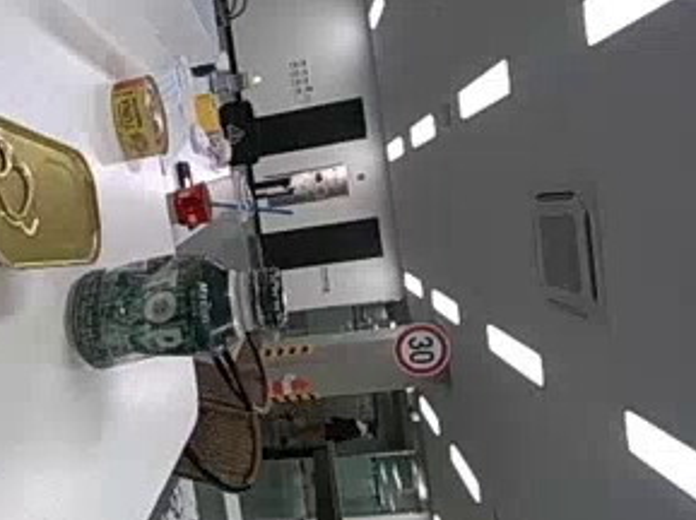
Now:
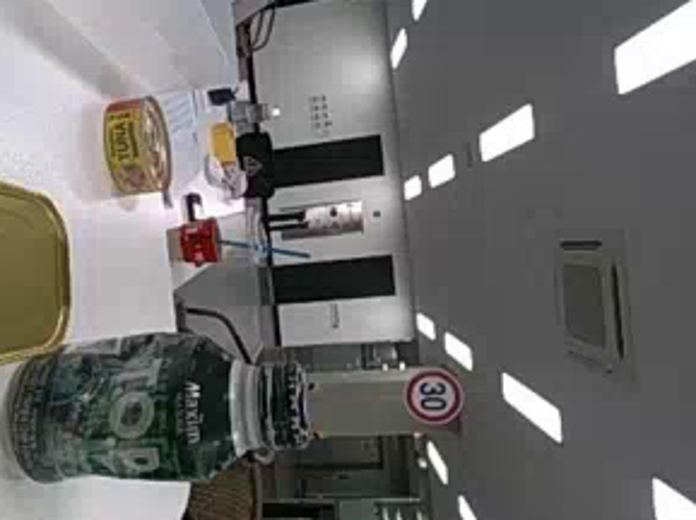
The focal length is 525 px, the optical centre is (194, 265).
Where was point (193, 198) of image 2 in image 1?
[183, 166]
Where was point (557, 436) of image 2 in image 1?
[539, 381]
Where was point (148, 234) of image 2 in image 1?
[152, 191]
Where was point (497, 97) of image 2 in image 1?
[470, 56]
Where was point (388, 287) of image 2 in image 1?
[376, 249]
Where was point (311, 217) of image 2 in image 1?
[296, 183]
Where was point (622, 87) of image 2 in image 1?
[591, 38]
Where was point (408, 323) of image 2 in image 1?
[396, 284]
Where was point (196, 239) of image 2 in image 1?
[189, 202]
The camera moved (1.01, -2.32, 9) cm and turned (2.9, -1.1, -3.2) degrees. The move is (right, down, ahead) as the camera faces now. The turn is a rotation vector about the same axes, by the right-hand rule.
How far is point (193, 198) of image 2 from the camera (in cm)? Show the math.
Match in image 1: (183, 166)
Lens distortion: small
Without the rotation = (183, 166) rotated by (-2.9, 1.1, 3.2) degrees = (198, 193)
Parallax in x = 198 - 193 = 5 px, too small to triangulate
Depth by eye ~ 111.7 cm
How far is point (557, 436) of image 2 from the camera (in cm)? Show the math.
Match in image 1: (539, 381)
Lens distortion: small
Without the rotation = (539, 381) rotated by (-2.9, 1.1, 3.2) degrees = (550, 431)
Parallax in x = 550 - 557 = -7 px, too small to triangulate
Depth by eye ~ 408.1 cm
